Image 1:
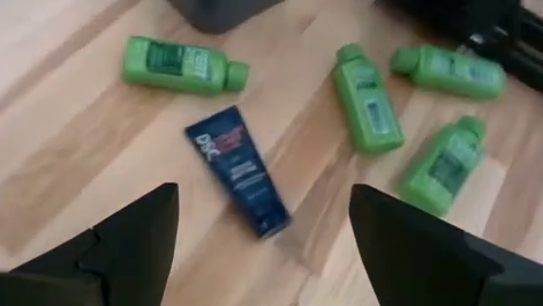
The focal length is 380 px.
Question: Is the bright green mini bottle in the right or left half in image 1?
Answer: left

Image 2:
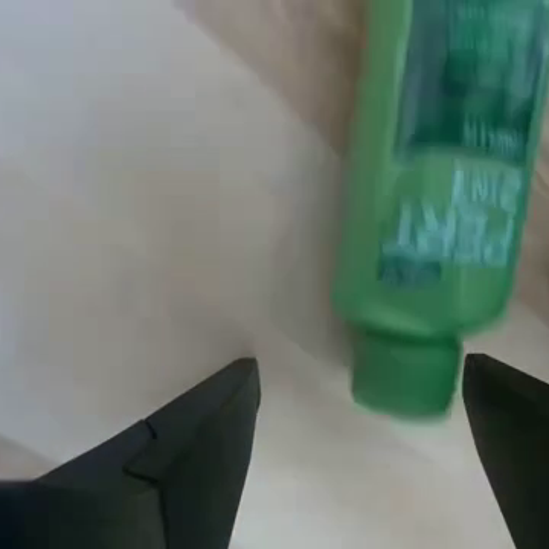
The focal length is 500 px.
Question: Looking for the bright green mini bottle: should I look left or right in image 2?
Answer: right

